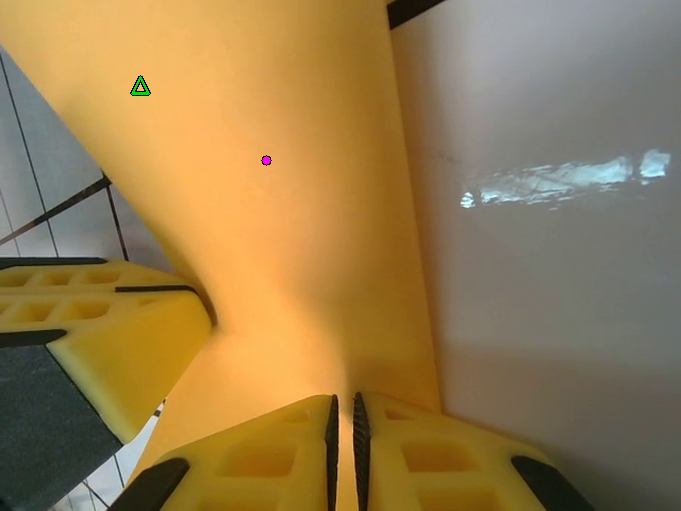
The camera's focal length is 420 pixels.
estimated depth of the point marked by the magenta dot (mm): 87
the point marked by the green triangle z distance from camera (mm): 103
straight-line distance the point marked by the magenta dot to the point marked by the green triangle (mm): 44
